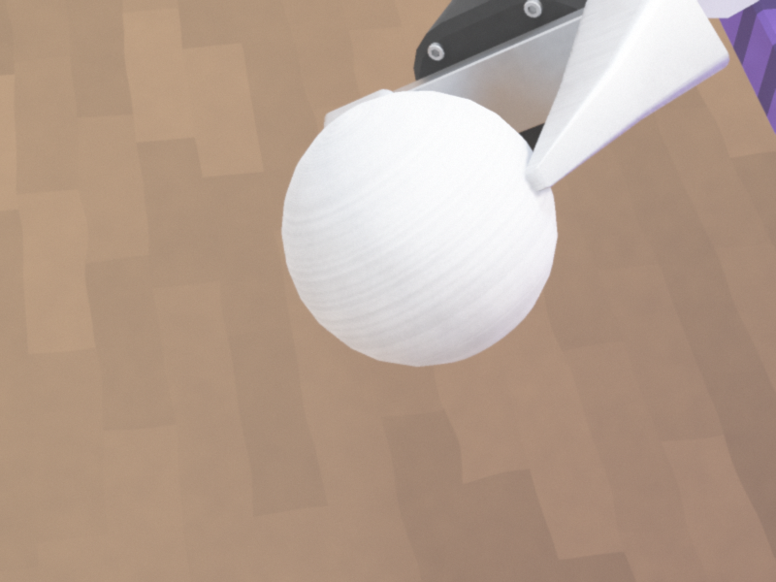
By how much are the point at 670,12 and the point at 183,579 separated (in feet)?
3.20

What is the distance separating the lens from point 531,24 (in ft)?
1.40

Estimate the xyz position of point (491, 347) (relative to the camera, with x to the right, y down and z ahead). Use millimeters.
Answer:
(93, 51, 1461)

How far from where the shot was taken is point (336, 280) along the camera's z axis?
1.213 feet

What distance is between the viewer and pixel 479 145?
36.9 centimetres

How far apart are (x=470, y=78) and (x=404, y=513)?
934 millimetres

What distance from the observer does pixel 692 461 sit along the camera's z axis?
1.39 metres

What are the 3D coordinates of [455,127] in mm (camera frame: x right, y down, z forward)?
(15, -37, 370)

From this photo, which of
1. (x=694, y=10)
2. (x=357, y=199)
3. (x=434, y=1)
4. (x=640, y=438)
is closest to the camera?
(x=357, y=199)

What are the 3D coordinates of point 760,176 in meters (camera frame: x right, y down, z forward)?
(0.375, -0.116, 1.625)

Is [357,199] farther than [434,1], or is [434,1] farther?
[434,1]

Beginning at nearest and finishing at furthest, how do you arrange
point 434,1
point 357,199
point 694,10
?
point 357,199 → point 694,10 → point 434,1

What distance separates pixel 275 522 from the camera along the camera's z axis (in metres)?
1.33

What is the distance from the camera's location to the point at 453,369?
1.44 metres

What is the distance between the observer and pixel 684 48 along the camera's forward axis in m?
0.39

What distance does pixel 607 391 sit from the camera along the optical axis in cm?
143.5

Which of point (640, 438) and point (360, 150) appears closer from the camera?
point (360, 150)

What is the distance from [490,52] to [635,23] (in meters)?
0.06

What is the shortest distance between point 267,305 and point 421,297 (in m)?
1.12

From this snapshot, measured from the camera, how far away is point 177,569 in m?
1.29

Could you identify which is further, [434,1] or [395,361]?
[434,1]

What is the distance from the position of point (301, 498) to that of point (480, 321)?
3.251 feet
